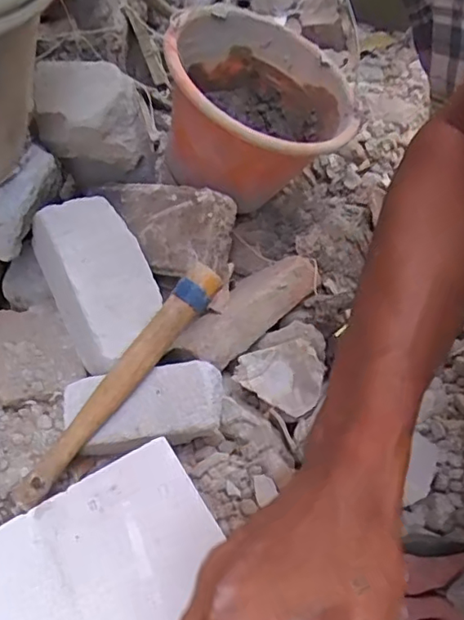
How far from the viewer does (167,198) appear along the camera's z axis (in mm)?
685

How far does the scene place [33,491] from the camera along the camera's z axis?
1.733ft

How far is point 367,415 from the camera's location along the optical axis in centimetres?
30.0

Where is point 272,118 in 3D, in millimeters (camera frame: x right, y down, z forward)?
(54, -266, 843)

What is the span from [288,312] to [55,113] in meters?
0.35

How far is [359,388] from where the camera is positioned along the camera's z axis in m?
0.31

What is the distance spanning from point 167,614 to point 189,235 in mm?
416

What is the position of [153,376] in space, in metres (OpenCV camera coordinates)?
(-0.080, 0.069, 0.577)

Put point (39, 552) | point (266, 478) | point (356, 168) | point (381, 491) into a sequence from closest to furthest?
1. point (381, 491)
2. point (39, 552)
3. point (266, 478)
4. point (356, 168)

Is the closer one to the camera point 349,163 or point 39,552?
point 39,552

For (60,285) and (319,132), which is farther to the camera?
(319,132)

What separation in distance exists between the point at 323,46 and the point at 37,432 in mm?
960

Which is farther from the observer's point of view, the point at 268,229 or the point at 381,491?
the point at 268,229

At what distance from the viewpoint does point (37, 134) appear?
2.080 ft

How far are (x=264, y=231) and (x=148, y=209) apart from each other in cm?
18.6

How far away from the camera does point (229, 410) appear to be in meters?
0.60

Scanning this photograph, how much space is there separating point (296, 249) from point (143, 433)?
35.4 cm

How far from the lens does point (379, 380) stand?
0.31m

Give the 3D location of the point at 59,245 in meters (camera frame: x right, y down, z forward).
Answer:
(-0.188, -0.068, 0.615)

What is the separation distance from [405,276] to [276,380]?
12.61 inches

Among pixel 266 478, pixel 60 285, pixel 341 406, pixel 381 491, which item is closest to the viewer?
pixel 381 491

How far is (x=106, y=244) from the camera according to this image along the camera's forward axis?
0.65 metres

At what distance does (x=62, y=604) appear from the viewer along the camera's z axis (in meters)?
0.38
